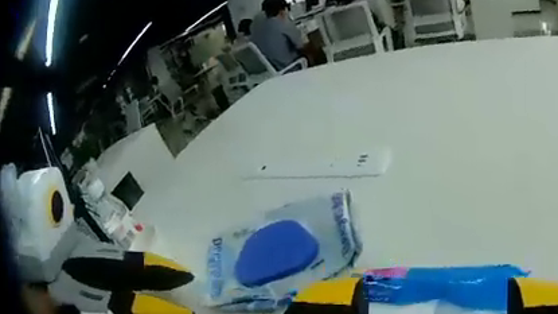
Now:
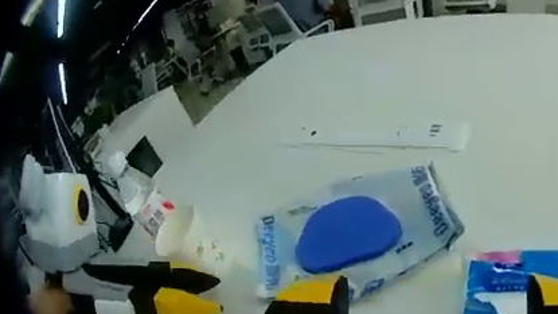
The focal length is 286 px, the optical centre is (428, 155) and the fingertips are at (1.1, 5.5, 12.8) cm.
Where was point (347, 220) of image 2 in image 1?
[276, 241]
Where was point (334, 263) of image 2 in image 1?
[264, 277]
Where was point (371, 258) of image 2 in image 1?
[292, 273]
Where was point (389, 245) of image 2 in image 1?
[306, 262]
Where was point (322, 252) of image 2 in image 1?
[255, 268]
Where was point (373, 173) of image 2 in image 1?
[300, 200]
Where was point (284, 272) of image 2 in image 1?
[226, 285]
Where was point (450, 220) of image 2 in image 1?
[352, 240]
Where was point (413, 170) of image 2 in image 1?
[333, 196]
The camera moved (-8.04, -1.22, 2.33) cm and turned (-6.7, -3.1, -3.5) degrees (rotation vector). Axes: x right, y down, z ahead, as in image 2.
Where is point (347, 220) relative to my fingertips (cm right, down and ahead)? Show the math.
Match in image 1: (276, 241)
Lens distortion: too large to triangulate
Depth by eye ≈ 27.2 cm
Right of the camera ≈ -8.1 cm
Down from the camera ≈ 6.5 cm
From the fingertips = (right, down, depth) - fingertips = (-8.1, 6.5, 27.2) - (1.1, 5.5, 12.8) = (-9.2, 1.0, 14.4) cm
Would the fingertips close on that exact spot? no
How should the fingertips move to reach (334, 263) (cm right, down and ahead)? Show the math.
Match in image 1: (264, 277)
Lens distortion: too large to triangulate
Depth by eye ≈ 23.9 cm
Right of the camera ≈ -8.7 cm
Down from the camera ≈ 10.0 cm
From the fingertips = (right, down, depth) - fingertips = (-8.7, 10.0, 23.9) - (1.1, 5.5, 12.8) = (-9.8, 4.5, 11.1) cm
Would the fingertips close on that exact spot? no
